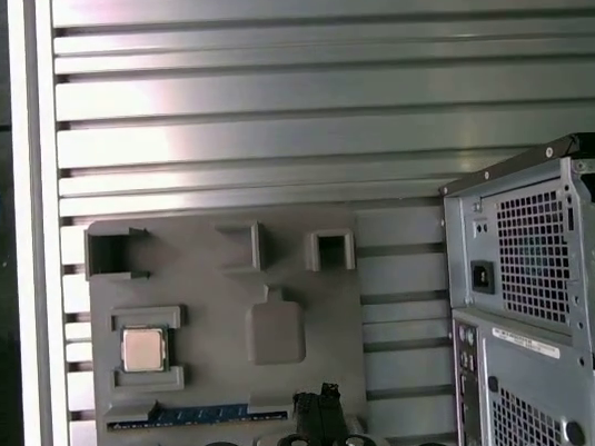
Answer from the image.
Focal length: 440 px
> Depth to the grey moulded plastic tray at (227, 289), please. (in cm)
35.6
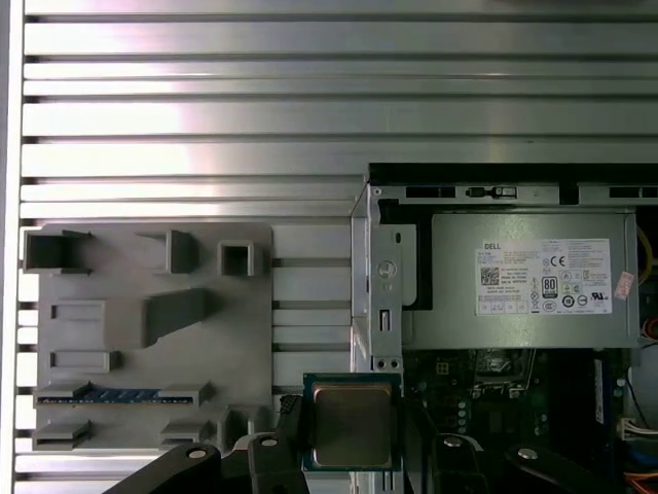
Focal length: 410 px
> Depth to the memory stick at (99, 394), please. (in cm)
36.1
